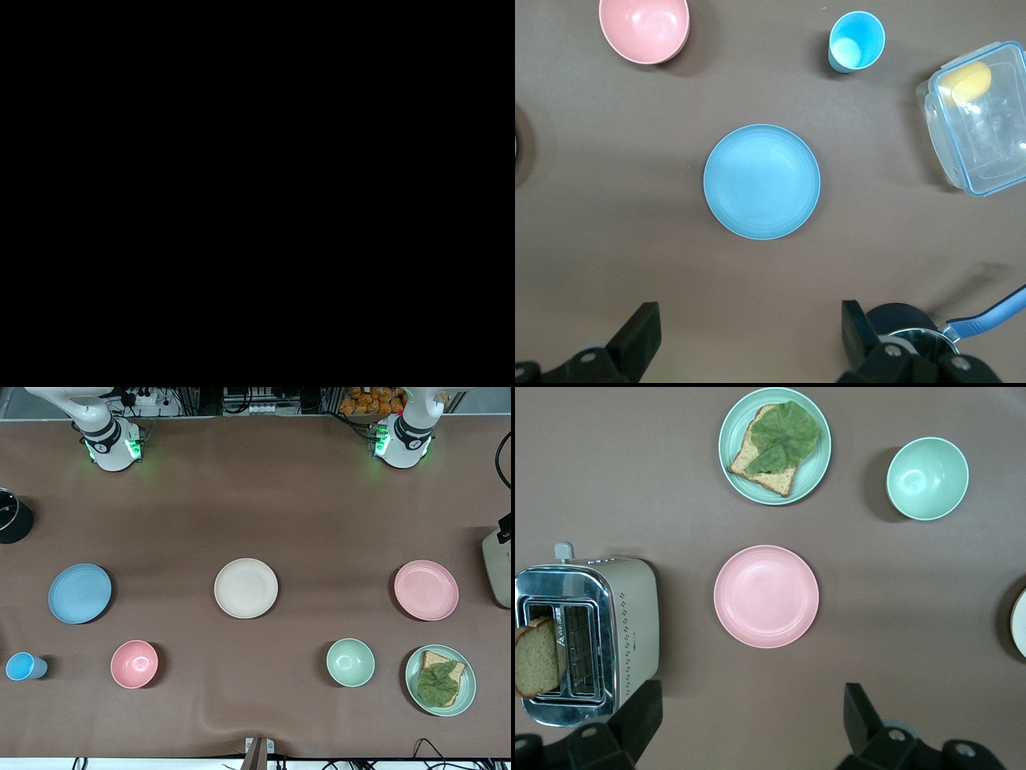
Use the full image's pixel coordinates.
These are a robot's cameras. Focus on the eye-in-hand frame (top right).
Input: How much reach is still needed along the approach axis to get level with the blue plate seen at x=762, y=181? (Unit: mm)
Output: 385
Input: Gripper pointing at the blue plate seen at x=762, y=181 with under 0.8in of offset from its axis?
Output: Nope.
